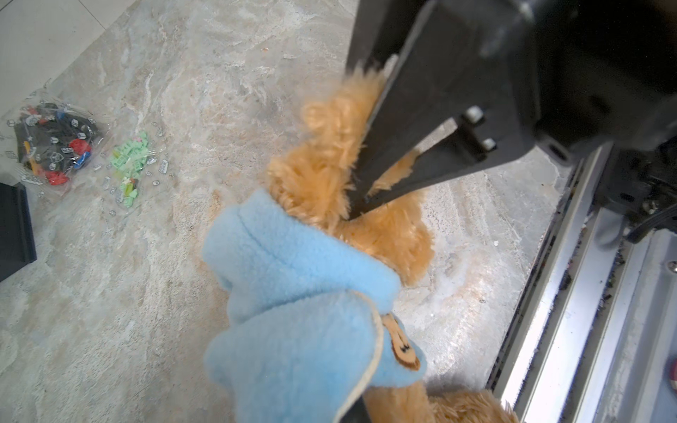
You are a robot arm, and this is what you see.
Estimate the distance that separates the surface at 268,148 and the surface at 418,325. I need it in cm.
=> 24.7
Determine whether the surface at 527,290 is positioned at a distance of less than 9 cm from the camera. Reply YES or NO.
=> NO
Tell me: the surface at 131,155 or the surface at 191,22, which is nearer the camera?
=> surface at 131,155
Looking at this photo, what's the depth of the surface at 458,191, in cm?
=> 24.9
Is the surface at 418,325 or is the surface at 350,58 the farther one from the camera?
=> surface at 418,325
What is the direct line distance between the surface at 527,290 and the surface at 350,58, in cm?
=> 24.5
How far does the camera sit from the surface at 268,148, in cm?
=> 29.4
